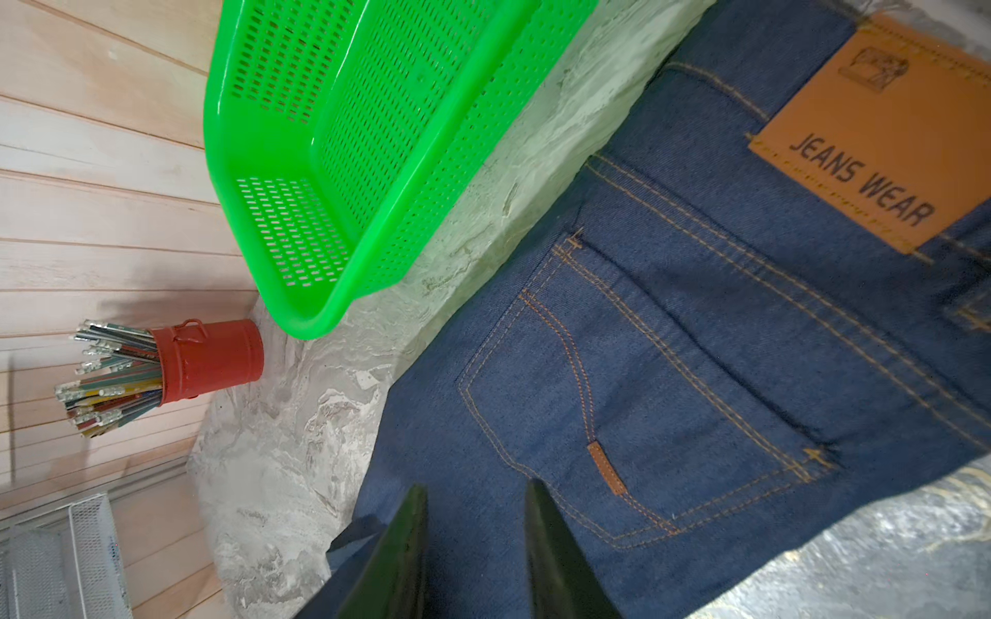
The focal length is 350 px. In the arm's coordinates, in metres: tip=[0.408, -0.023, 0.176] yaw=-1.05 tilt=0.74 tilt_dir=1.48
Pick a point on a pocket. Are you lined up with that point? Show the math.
Pocket: pixel (600, 403)
Going straight down, the gripper lands at: (605, 382)
Gap right in the picture ≈ -0.004 m
Gap up in the picture ≈ -0.013 m
Picture right, in the arm's axes = (cos(yaw), sin(yaw)) = (cos(-1.05), sin(-1.05)) = (0.498, -0.867)
Picture up, in the arm's axes = (-sin(yaw), cos(yaw)) = (0.867, 0.498)
Move = gap right × picture right + gap up × picture up = -0.004 × (0.498, -0.867) + (-0.013) × (0.867, 0.498) = (-0.013, -0.003) m
New position = tip + move = (0.408, -0.023) + (-0.013, -0.003) = (0.395, -0.026) m
Distance to move = √((-0.013)² + (-0.003)²) = 0.013 m
Lined up (within 0.02 m)? 0.013 < 0.02, so yes
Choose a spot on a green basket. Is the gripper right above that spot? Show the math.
Green basket: pixel (366, 101)
Going straight down, the gripper lands at: (605, 382)
Gap right in the picture ≈ -0.229 m
Gap up in the picture ≈ 0.216 m
Picture right, in the arm's axes = (cos(yaw), sin(yaw)) = (cos(-1.05), sin(-1.05)) = (0.498, -0.867)
Picture up, in the arm's axes = (-sin(yaw), cos(yaw)) = (0.867, 0.498)
Move = gap right × picture right + gap up × picture up = -0.229 × (0.498, -0.867) + 0.216 × (0.867, 0.498) = (0.073, 0.306) m
New position = tip + move = (0.408, -0.023) + (0.073, 0.306) = (0.481, 0.283) m
Distance to move = √(0.073² + 0.306²) = 0.315 m
Lined up (within 0.02 m)? 0.315 ≥ 0.02, so no
